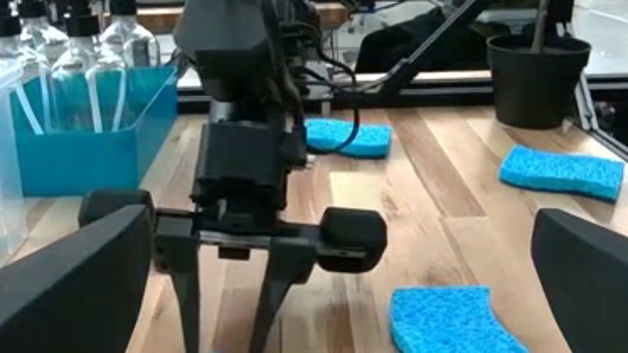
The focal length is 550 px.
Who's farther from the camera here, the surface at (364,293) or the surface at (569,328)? surface at (364,293)
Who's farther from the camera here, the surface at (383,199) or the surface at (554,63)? surface at (554,63)
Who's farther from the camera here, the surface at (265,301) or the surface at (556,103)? surface at (556,103)
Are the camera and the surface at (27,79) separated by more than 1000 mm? no
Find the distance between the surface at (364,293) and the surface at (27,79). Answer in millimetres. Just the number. 400
